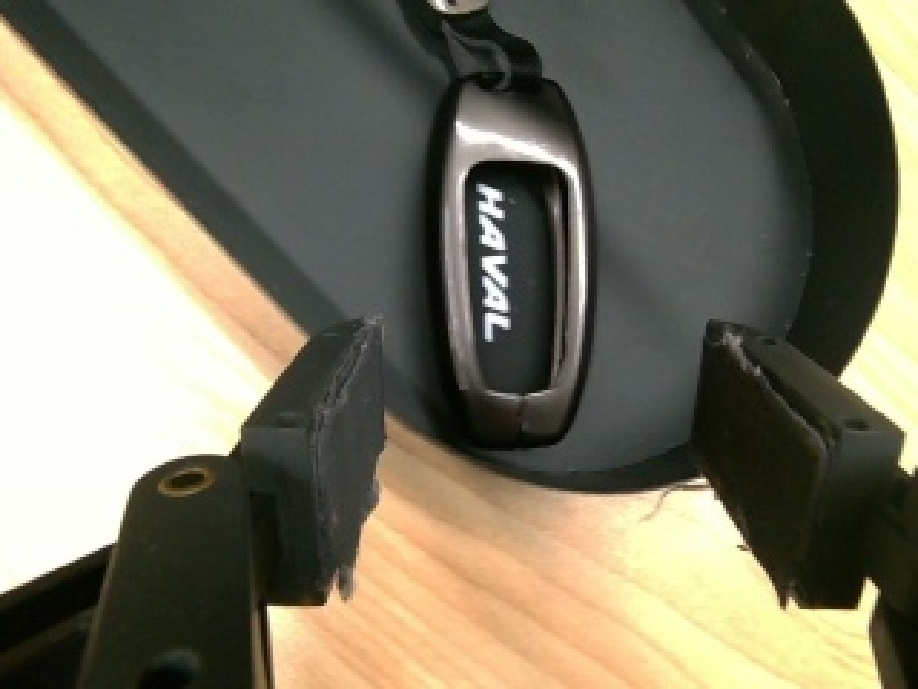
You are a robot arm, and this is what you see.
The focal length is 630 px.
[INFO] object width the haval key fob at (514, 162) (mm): 34
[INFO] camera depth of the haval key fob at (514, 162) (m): 0.145
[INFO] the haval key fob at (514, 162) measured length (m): 0.085
